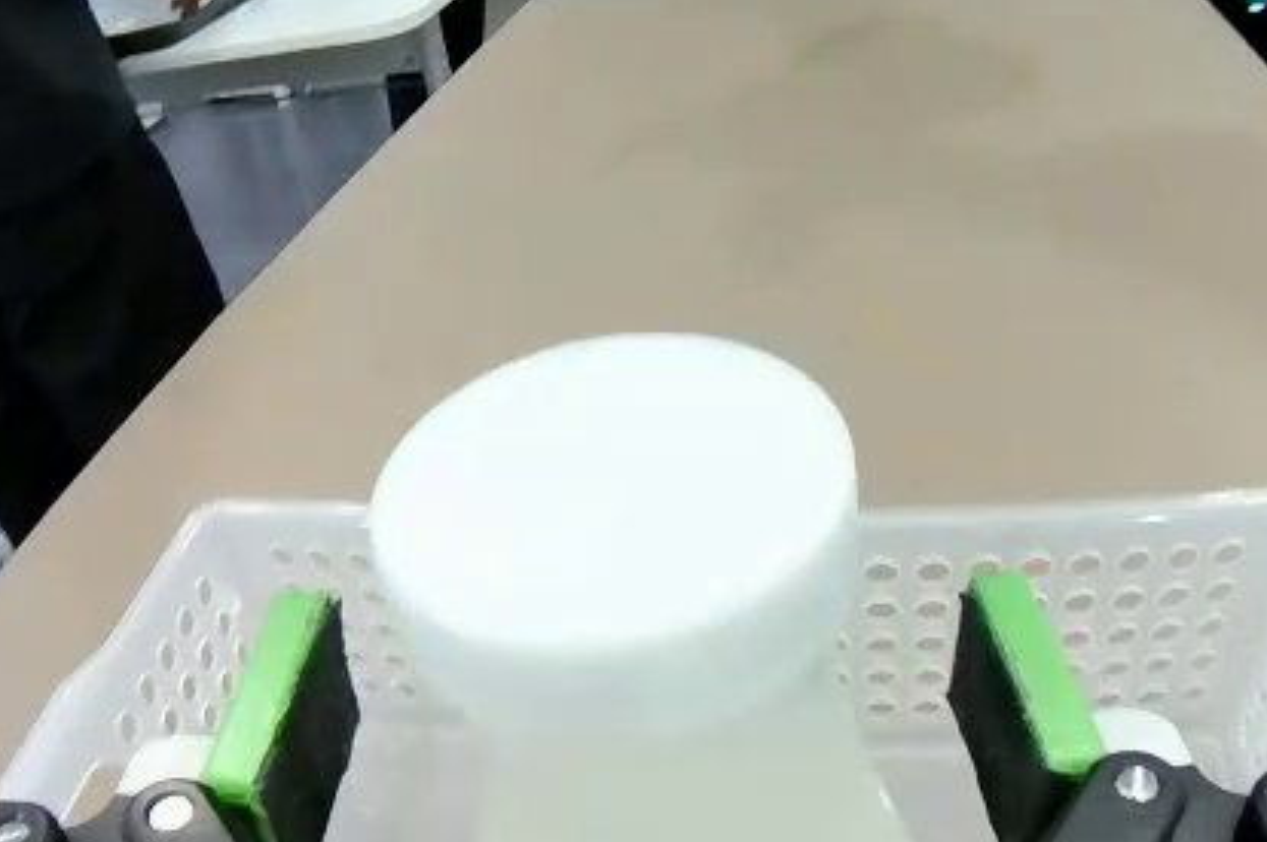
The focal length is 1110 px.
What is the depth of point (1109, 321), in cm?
42.4
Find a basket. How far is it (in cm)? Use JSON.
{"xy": [1219, 611], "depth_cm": 23.7}
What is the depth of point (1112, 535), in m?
0.23
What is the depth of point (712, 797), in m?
0.11
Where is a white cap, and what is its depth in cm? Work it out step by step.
Position in the image: (615, 529)
Endpoints: (373, 533), (853, 533)
Size in pixels = 853 − 373 = 480 px
Actual size ≈ 5.0 cm
Distance from the camera = focal length × actual size ÷ size in pixels = 1110 × 5.0 ÷ 480 = 11.6 cm
